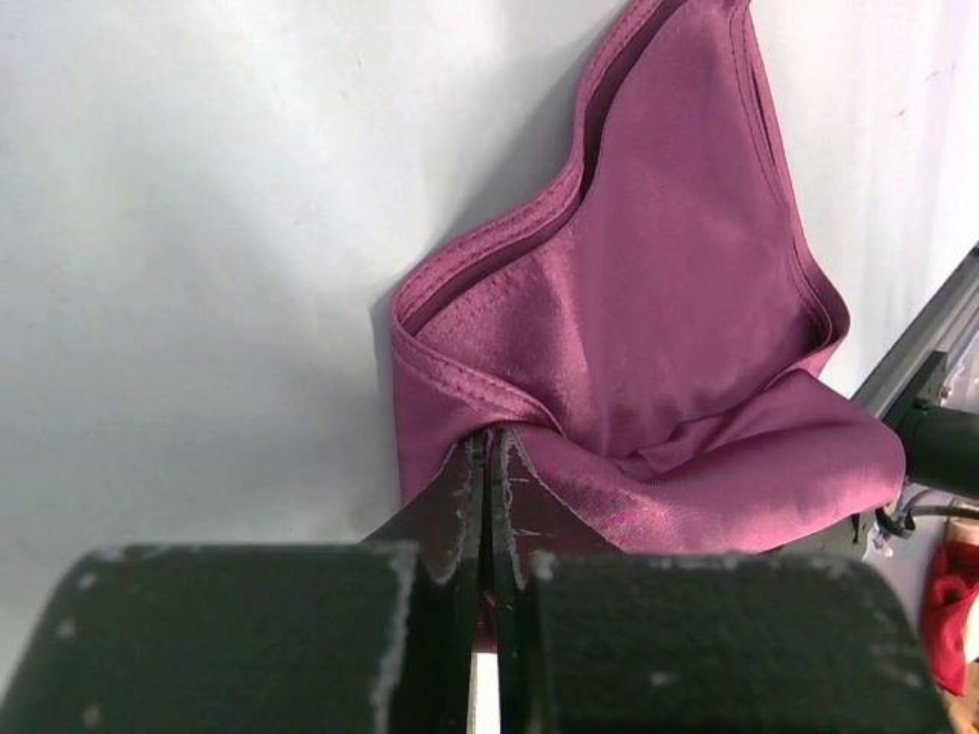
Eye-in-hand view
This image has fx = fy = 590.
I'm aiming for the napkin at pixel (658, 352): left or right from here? The answer is right.
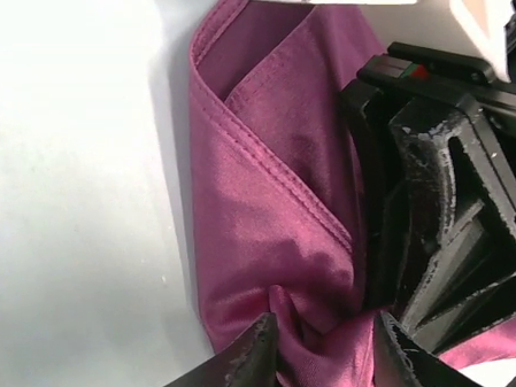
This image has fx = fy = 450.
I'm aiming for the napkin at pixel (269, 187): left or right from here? The answer is left.
